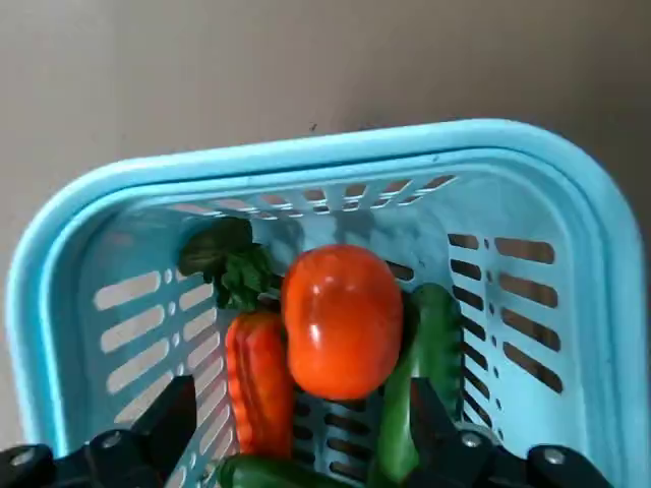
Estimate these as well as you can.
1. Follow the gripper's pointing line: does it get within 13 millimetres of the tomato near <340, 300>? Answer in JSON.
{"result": false}
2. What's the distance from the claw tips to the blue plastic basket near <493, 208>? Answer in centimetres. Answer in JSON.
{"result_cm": 11}
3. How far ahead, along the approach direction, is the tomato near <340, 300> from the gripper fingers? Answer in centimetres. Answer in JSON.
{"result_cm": 5}
